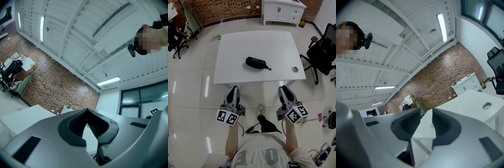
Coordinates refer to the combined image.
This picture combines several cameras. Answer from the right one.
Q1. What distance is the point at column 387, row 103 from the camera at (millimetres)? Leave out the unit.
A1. 4904

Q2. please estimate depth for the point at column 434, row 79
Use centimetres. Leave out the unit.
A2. 231.7

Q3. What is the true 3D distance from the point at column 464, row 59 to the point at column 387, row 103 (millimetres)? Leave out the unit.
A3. 7264

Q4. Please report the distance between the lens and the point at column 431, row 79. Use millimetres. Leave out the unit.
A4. 2387

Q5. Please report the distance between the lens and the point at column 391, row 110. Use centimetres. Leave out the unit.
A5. 460.8

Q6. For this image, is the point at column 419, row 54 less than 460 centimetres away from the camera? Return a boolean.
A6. True

